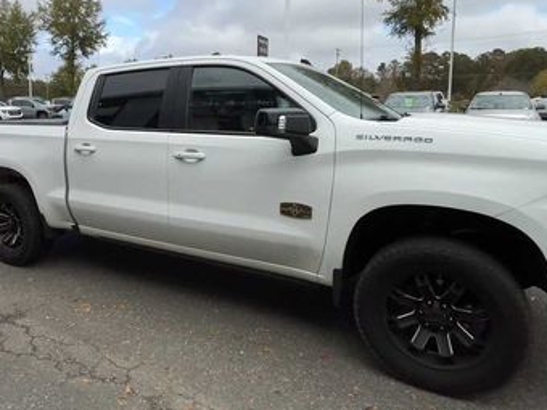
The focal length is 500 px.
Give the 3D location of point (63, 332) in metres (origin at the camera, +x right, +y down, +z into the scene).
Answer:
(-1.48, 0.89, 3.44)

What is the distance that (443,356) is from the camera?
295 cm

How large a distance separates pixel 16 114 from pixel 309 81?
99.3ft

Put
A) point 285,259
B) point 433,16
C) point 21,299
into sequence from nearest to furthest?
point 285,259 → point 21,299 → point 433,16

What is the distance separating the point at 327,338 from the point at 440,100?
608 inches

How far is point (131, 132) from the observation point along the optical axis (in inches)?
148

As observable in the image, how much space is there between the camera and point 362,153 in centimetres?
293

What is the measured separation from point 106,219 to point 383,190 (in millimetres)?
2276

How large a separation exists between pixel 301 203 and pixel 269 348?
0.98 metres

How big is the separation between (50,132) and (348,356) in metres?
3.05

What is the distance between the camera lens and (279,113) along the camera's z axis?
2846 millimetres

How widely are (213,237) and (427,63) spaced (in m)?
76.9

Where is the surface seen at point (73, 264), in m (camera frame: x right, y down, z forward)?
(-1.97, 0.58, 4.77)

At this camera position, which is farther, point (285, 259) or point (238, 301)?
point (238, 301)

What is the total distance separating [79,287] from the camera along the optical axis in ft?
13.9

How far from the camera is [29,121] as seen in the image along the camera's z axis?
4.53 meters

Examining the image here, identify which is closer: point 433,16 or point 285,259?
point 285,259

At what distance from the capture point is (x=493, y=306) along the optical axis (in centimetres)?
272

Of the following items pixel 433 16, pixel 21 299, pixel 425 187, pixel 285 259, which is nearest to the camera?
pixel 425 187

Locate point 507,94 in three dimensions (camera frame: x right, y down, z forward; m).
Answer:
(6.37, -3.09, 14.35)

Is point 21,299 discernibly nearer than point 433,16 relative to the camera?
Yes

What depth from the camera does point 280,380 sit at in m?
2.99

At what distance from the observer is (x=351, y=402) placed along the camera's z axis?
2819 mm
